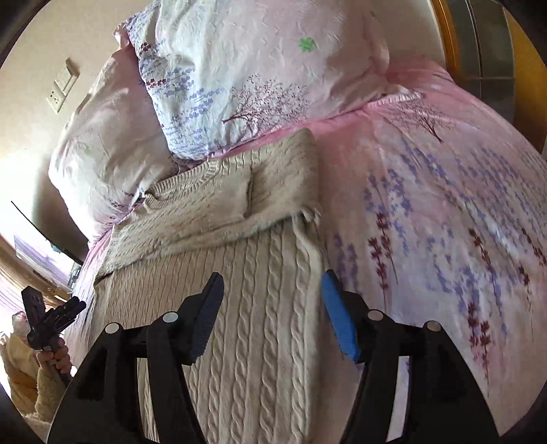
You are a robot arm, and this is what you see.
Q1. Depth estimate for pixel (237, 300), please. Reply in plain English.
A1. I'd estimate 175 mm.

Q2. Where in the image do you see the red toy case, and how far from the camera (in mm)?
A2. This photo doesn't show any red toy case.

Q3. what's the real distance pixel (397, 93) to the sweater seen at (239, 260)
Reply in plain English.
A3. Close to 351 mm.

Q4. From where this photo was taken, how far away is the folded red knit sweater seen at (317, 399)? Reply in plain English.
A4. The camera can't see the folded red knit sweater from here.

